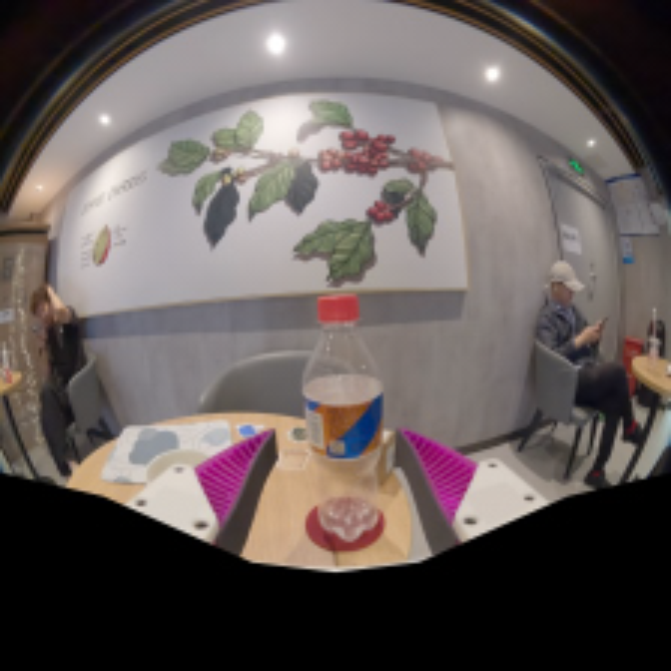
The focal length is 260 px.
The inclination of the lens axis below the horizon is 10°.
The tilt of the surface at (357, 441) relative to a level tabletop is 86°.
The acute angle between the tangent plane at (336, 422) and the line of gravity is 2°.
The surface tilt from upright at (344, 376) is 21°.
